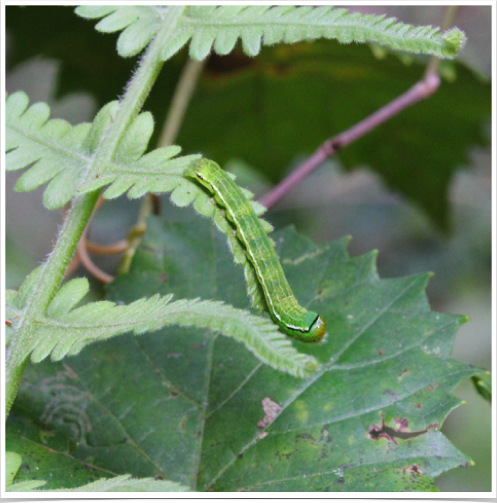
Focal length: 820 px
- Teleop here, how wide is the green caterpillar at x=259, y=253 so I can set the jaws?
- about 0.4 cm
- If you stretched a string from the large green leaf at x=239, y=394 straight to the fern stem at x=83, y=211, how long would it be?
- about 3.6 cm
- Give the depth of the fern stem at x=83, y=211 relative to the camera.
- about 10.9 cm
